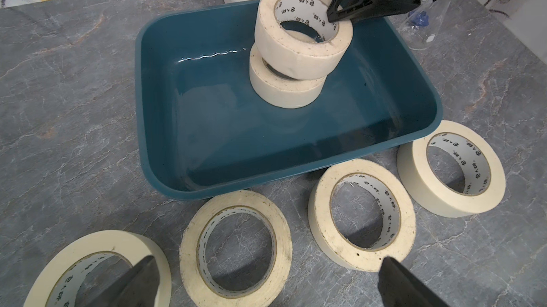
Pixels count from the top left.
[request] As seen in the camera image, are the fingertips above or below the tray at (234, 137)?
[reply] below
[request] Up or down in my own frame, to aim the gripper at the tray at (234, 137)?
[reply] down
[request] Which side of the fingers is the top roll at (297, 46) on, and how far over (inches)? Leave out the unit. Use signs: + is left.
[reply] -1.4
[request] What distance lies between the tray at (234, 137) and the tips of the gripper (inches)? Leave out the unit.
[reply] 9.0
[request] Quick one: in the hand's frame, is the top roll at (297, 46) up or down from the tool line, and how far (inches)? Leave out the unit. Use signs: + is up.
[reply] 2.4
